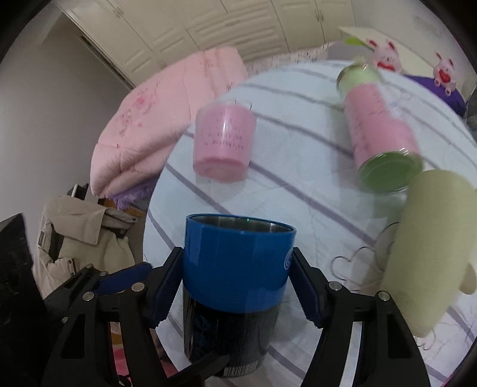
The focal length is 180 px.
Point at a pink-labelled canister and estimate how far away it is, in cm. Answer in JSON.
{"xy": [226, 125], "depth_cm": 16.4}
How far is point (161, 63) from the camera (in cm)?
131.7
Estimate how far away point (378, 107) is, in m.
0.100
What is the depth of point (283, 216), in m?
0.165
